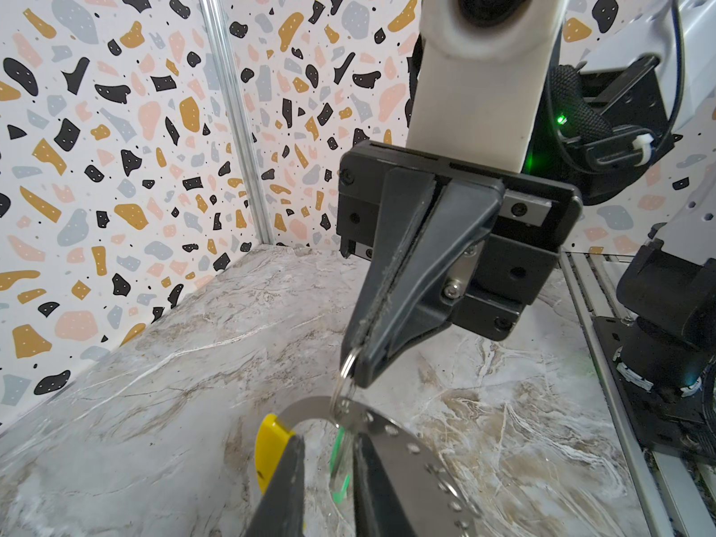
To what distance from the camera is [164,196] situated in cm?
59.7

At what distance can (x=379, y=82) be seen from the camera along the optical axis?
644 millimetres

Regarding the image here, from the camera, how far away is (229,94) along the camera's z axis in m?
0.72

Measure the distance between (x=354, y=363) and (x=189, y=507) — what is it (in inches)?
12.65

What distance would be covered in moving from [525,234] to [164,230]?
67.3 cm

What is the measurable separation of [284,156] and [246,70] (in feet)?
0.65

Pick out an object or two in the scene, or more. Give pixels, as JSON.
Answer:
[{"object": "small split ring", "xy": [344, 372]}]

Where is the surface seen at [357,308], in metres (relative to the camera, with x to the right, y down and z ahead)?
(-0.001, 0.012, 0.097)

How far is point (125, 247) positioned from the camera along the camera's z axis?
1.730 ft

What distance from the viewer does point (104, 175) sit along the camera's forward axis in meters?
0.49

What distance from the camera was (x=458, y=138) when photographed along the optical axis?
13.8cm

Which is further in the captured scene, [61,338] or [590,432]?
[61,338]

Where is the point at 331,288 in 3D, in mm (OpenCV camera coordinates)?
(-58, 41, 610)

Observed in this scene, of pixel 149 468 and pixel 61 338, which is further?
pixel 61 338

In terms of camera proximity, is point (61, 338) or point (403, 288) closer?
point (403, 288)

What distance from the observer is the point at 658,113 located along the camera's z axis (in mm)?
206

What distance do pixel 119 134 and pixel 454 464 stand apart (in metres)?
0.70

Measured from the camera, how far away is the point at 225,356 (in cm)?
46.0
